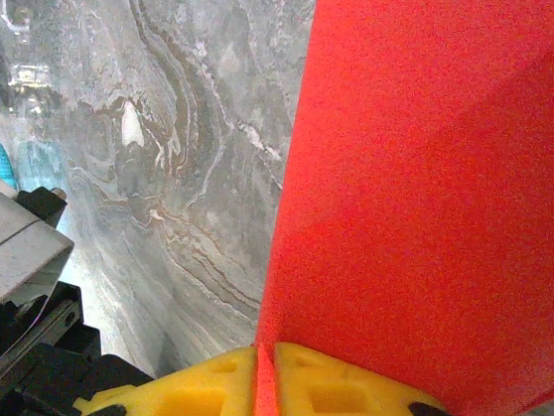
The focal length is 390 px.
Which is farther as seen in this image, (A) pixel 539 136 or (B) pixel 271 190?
(B) pixel 271 190

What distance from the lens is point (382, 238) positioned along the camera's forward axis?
64 mm

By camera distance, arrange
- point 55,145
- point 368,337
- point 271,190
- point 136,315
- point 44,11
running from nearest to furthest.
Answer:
1. point 368,337
2. point 271,190
3. point 136,315
4. point 44,11
5. point 55,145

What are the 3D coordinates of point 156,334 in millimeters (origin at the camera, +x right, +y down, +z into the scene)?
(-51, 54, 162)

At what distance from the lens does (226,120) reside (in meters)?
0.105

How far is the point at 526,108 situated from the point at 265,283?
0.229ft

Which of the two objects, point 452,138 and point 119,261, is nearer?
point 452,138

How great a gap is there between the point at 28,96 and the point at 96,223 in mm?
158

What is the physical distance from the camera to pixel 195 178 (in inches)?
4.77

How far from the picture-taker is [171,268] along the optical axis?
0.143 metres

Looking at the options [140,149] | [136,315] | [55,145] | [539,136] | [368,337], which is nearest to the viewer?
[539,136]

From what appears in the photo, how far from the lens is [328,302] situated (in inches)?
2.94

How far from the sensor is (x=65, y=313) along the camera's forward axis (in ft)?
0.485

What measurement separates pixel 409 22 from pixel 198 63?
7.0 centimetres

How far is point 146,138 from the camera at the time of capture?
0.143m

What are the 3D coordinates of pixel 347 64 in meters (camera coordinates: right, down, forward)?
(0.012, -0.024, 0.065)

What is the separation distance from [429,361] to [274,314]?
1.43 inches

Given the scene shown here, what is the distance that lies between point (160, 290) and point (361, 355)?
102 millimetres

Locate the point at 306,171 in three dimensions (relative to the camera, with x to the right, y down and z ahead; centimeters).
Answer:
(0.6, -0.7, 7.6)

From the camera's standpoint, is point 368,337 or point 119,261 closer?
point 368,337

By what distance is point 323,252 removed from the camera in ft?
0.244

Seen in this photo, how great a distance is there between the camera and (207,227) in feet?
0.392

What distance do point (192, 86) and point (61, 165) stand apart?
0.168 m
